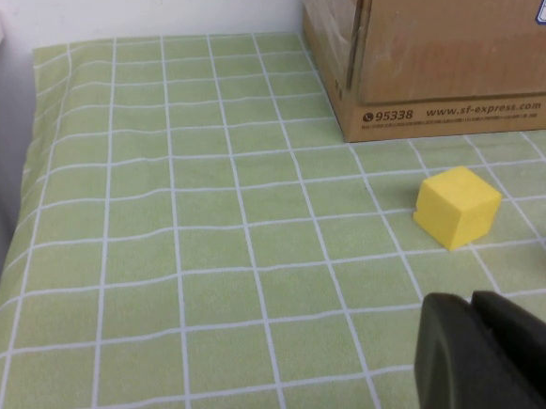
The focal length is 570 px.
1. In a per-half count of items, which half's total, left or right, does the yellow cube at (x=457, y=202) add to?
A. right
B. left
A
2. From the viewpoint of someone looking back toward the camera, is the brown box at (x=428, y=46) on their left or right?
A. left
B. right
A
